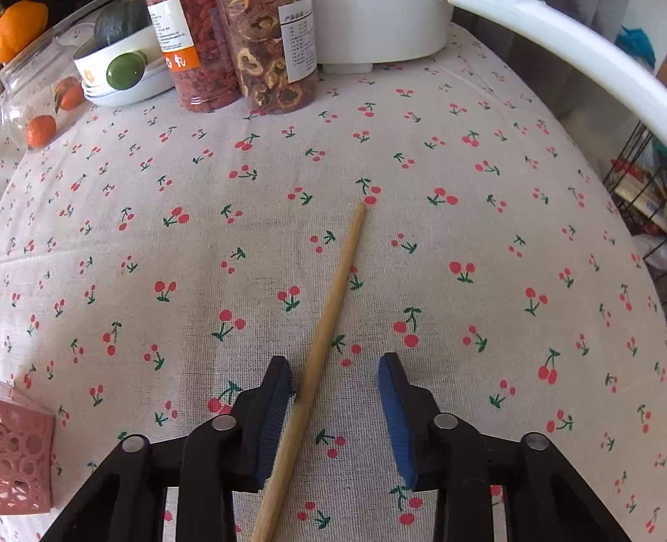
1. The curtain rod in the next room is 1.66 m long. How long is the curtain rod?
1.66 m
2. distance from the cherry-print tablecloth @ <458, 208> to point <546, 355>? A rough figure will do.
9 cm
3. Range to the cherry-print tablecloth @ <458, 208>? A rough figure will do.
16 cm
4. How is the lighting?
Soft and fairly even, with no harsh shadows.
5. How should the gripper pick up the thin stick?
Line the jaws up on either side of it and close them gently across its narrow width.
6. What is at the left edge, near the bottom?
It is part of a pink object with a pattern of round holes.
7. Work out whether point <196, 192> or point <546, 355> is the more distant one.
point <196, 192>
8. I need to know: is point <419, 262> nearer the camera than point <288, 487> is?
no
